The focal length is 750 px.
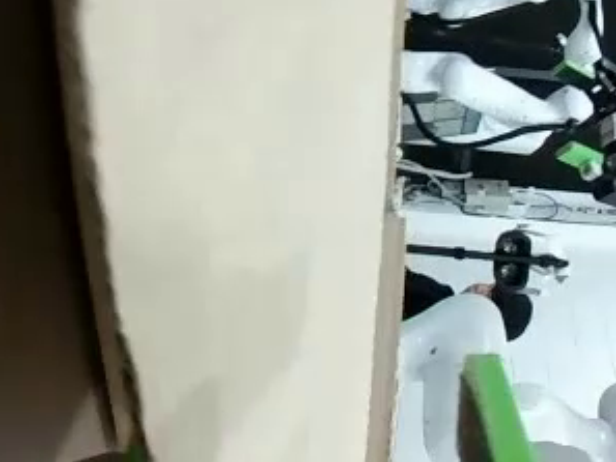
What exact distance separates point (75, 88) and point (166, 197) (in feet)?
0.084

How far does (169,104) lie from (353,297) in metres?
0.114

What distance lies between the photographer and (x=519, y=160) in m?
5.141

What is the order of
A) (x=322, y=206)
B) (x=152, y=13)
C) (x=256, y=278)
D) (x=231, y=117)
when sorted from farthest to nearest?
(x=322, y=206) → (x=256, y=278) → (x=231, y=117) → (x=152, y=13)

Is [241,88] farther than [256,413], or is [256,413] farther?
[256,413]

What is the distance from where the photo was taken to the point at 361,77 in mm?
175

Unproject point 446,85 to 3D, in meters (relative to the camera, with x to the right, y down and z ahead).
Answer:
(0.372, -0.387, 1.962)

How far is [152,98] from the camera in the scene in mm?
97

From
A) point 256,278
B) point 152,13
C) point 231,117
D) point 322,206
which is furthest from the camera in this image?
point 322,206

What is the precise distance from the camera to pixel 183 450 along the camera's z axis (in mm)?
121

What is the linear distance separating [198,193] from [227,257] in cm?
1.7

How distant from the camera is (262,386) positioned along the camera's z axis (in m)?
0.153

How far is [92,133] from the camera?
87 mm

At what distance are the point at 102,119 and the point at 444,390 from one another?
0.895 metres

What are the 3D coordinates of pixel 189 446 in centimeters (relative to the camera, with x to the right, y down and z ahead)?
(-2.0, 3.7, 12.4)

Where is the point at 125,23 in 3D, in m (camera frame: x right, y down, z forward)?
(-0.022, -0.025, 0.088)

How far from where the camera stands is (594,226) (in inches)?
197.65

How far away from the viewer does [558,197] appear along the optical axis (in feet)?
16.649

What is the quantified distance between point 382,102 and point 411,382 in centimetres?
79.9

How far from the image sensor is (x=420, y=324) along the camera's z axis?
99.1cm

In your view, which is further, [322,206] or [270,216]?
[322,206]

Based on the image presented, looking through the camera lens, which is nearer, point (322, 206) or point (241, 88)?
point (241, 88)

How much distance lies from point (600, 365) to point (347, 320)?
13.686 ft
